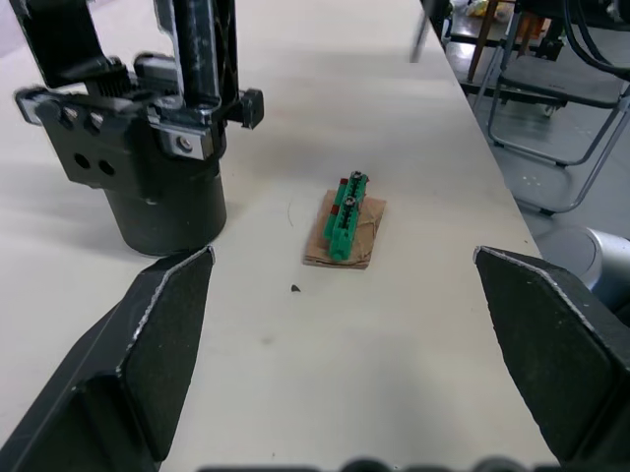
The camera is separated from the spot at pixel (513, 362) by 0.083 metres.
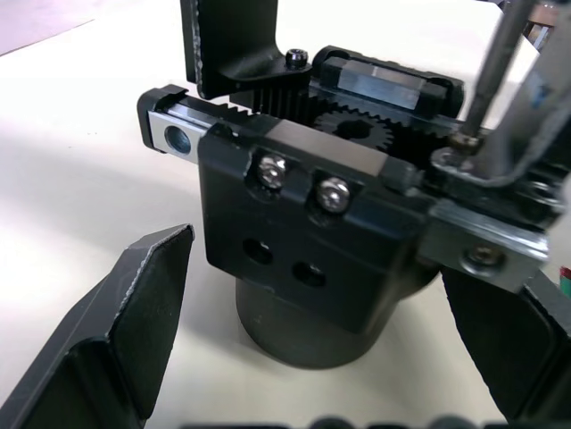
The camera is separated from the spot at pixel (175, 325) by 0.086 metres.
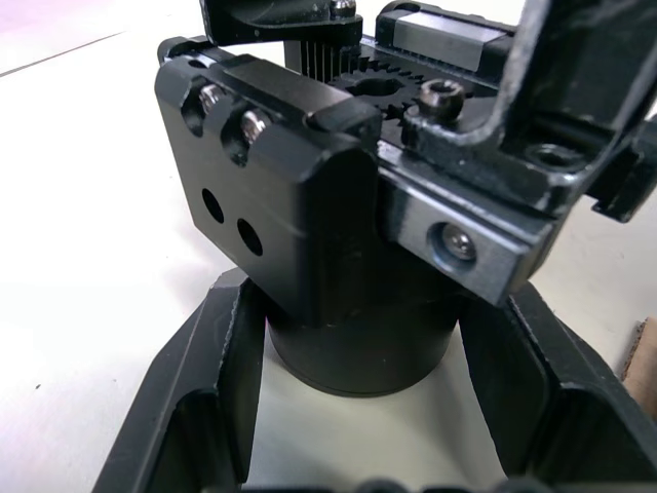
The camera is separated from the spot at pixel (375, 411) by 0.090 metres.
